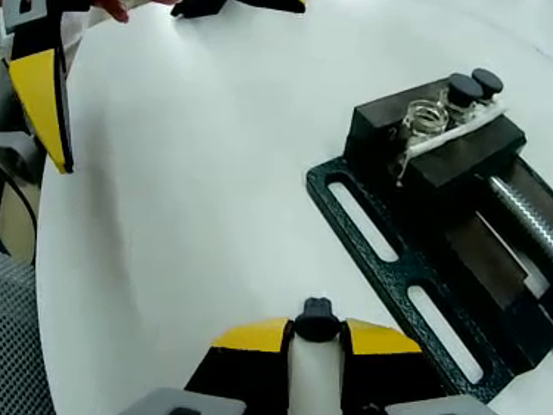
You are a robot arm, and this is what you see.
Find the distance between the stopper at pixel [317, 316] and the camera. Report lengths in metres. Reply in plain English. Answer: The z-distance from the camera to the stopper at pixel [317, 316] is 0.121 metres.
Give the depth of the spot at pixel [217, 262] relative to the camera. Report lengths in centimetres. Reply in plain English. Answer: The range from the camera to the spot at pixel [217, 262] is 15.4 centimetres.
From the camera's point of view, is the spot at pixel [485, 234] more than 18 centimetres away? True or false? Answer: False
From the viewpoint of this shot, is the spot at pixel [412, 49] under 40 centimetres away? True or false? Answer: True
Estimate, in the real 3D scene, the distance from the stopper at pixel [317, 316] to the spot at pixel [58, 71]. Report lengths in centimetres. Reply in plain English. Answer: The estimated distance from the spot at pixel [58, 71] to the stopper at pixel [317, 316] is 13.8 centimetres.
